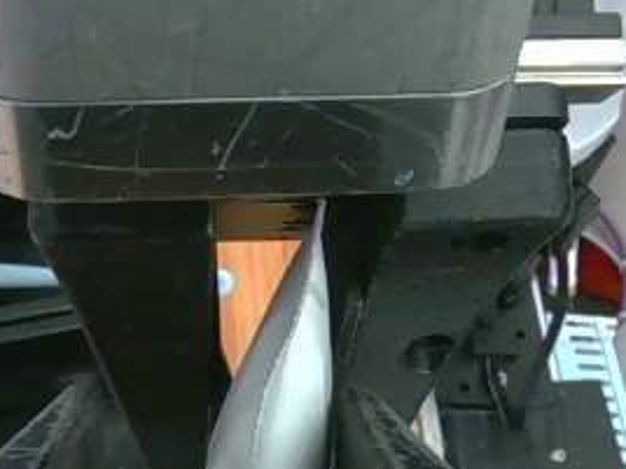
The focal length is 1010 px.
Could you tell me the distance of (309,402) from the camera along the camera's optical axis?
0.122m

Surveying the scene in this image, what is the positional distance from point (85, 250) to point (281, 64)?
6.4cm

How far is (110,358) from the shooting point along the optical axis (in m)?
0.149

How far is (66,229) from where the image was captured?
0.122m

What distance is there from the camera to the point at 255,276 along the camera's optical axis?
24.93 inches

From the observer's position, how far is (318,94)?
0.073 m

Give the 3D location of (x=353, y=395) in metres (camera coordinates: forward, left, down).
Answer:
(0.136, -0.005, 0.022)

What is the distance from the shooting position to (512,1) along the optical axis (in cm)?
7.0

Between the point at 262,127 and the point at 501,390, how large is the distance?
543 millimetres

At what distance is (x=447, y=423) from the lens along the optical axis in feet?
1.935

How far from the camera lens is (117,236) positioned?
0.410 ft

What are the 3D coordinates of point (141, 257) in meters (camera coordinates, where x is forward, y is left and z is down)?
(0.129, 0.022, 0.003)

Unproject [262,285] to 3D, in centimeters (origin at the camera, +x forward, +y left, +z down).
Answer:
(63.0, 3.3, 3.2)

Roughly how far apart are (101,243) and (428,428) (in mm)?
481

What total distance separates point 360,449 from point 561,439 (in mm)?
501

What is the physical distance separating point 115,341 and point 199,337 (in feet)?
0.041

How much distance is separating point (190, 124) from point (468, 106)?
0.067 ft

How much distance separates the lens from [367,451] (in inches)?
4.60
